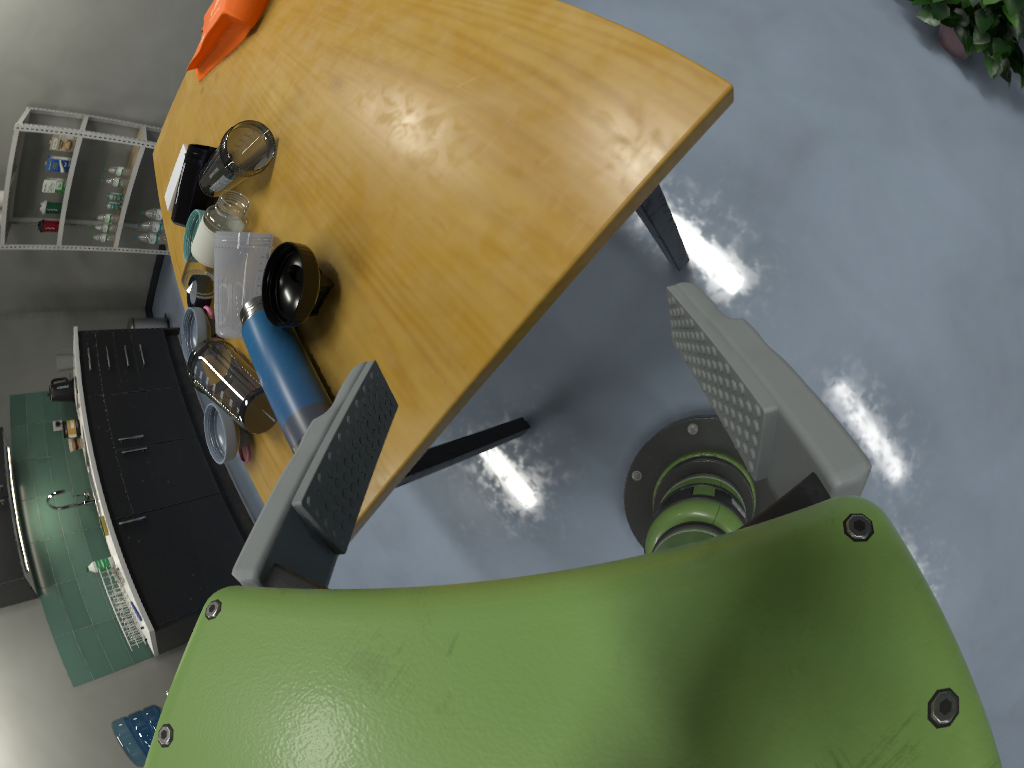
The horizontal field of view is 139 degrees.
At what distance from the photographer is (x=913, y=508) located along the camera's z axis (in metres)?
0.693

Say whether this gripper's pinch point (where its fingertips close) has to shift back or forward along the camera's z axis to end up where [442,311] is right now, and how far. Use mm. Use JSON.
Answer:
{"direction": "forward", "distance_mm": 239}

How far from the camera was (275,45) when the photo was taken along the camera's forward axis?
53.8 cm

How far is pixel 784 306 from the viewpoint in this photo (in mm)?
846

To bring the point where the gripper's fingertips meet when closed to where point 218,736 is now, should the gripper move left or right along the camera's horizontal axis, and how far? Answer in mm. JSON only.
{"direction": "left", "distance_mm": 42}

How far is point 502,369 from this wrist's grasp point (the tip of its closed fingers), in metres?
1.075

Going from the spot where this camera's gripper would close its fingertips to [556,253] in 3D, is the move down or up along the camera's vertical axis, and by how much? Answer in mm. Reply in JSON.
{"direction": "up", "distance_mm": 93}

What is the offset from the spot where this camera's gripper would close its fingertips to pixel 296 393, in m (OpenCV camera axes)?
(-0.241, 0.022, 0.277)

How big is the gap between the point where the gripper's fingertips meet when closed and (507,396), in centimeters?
107.5

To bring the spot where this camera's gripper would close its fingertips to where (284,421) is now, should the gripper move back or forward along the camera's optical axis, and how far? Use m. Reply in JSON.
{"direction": "forward", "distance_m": 0.271}

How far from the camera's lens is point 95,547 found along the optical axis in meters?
1.533

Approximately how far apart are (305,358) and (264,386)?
0.061m

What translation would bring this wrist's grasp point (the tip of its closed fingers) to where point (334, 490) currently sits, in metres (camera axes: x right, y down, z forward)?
(-0.052, 0.041, -0.040)

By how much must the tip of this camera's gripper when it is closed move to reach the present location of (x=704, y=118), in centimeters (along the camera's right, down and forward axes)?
(14.6, -19.5, 11.3)

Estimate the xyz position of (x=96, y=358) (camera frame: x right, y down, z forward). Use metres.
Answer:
(-2.752, -0.169, 1.814)

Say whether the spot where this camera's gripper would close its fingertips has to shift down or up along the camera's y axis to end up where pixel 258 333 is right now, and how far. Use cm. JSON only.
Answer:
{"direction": "up", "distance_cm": 4.9}

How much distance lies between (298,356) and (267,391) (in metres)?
0.056

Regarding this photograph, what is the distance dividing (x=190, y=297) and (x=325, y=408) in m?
0.495

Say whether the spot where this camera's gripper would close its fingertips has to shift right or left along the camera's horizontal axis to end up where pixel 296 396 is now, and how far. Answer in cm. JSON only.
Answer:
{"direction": "left", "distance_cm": 24.1}

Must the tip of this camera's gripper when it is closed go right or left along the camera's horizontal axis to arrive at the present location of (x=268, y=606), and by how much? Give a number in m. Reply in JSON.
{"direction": "left", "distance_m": 0.041}
